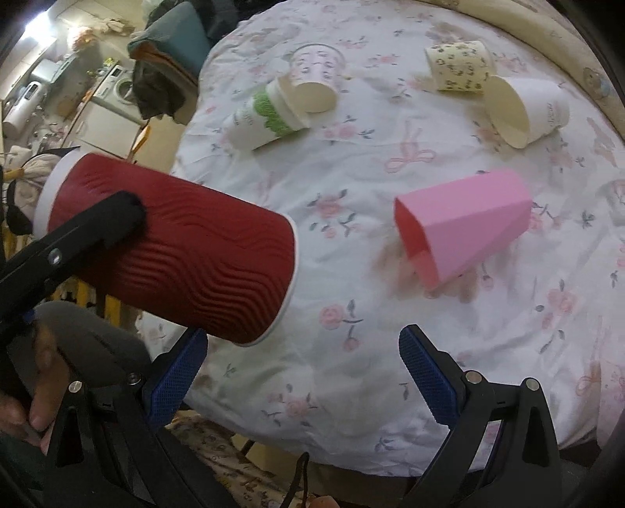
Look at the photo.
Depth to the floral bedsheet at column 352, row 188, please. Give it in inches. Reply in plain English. 8.3 inches, roughly.
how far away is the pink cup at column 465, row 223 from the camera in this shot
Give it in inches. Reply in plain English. 4.4 inches, roughly.
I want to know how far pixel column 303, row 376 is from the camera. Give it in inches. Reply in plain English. Maybe 7.1 inches.
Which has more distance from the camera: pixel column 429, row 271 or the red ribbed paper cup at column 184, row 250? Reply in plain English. It's pixel column 429, row 271.
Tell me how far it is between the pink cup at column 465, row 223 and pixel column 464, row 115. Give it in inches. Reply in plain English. Straight line: 6.1 inches.
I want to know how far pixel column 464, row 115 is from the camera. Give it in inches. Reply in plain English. Approximately 6.6 inches.
